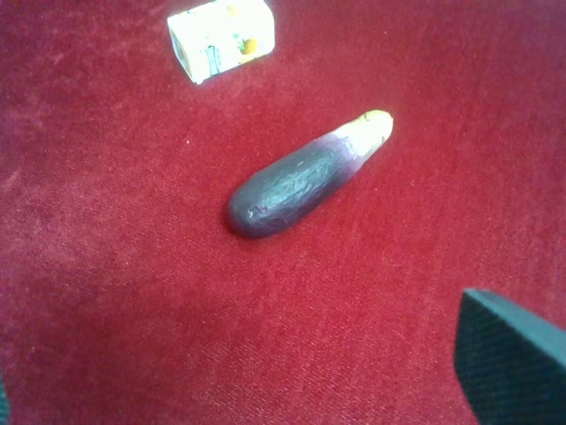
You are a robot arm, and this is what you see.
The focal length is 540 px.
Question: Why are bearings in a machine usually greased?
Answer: Grease reduces friction and wear between the moving parts.

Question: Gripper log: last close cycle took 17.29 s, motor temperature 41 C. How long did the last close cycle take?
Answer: The last close cycle took 17.29 s.

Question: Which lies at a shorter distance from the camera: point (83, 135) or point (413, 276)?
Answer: point (413, 276)

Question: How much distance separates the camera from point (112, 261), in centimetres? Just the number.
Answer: 38.1

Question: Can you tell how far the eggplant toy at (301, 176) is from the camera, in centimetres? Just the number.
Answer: 36.6

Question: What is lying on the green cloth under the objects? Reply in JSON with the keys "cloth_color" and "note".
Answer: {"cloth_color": "red", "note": "The cloth is red, not green; a purple eggplant and a small pale box-like object lie on it."}

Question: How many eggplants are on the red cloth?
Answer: Just one

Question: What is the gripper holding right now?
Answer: Nothing

